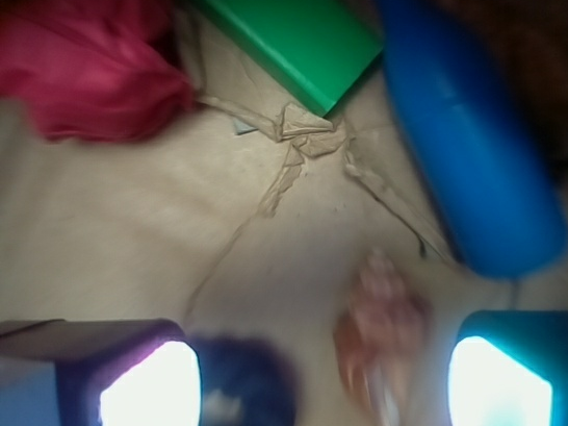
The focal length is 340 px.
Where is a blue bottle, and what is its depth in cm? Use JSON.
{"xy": [468, 145], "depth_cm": 10.1}
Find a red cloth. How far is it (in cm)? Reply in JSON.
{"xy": [87, 55], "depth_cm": 8.3}
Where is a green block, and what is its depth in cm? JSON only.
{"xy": [280, 25], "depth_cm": 10.5}
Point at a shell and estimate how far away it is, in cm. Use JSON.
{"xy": [381, 326], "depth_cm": 12.0}
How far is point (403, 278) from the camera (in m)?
0.126
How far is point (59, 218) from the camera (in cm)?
11.8
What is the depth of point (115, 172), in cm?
11.8
